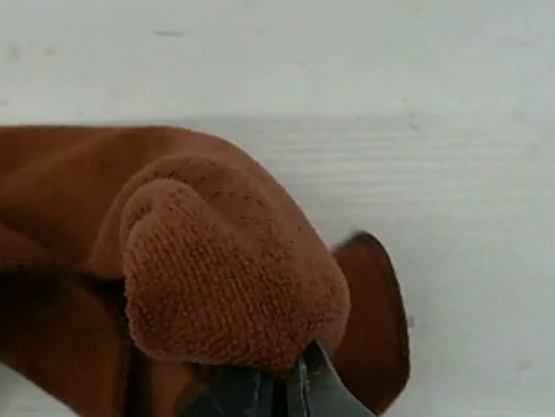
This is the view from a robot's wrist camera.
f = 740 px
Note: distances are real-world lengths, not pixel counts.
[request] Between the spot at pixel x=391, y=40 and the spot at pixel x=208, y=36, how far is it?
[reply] approximately 0.069 m
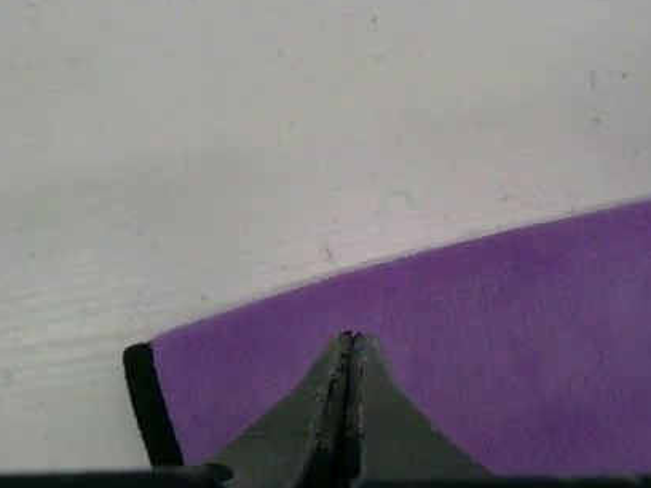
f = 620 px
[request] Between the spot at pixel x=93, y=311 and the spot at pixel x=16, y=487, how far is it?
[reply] approximately 0.215 m
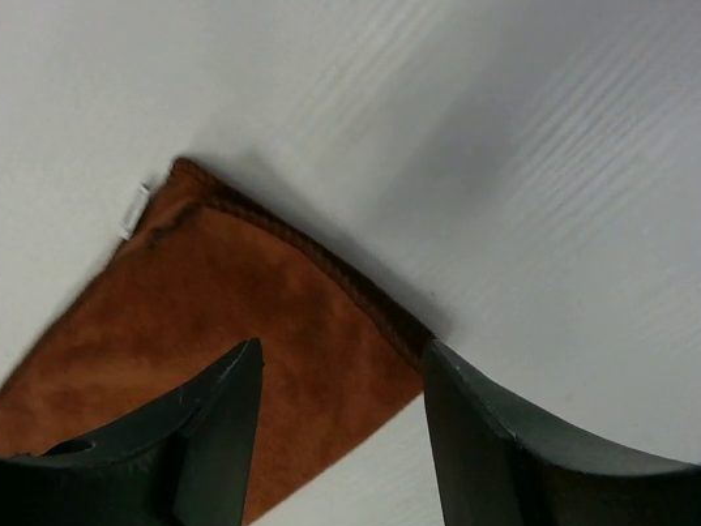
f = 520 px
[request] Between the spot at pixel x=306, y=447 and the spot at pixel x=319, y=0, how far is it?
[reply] approximately 0.186 m
